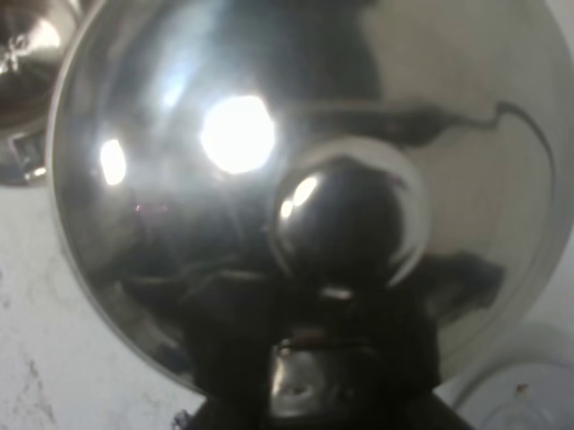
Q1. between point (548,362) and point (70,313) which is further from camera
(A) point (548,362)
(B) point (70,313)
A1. (A)

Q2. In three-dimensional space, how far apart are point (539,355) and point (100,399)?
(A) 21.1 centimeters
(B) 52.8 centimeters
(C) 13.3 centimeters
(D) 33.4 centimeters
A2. (A)

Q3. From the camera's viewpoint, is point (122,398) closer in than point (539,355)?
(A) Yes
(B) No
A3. (A)

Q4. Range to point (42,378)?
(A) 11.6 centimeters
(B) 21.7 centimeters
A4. (B)

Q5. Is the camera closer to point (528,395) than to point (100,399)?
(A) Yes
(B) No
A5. (B)

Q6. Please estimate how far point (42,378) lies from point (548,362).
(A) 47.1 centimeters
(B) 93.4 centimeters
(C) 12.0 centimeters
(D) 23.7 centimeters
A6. (D)

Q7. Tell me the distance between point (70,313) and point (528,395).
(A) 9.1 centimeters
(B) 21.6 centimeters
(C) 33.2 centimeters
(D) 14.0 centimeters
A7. (B)

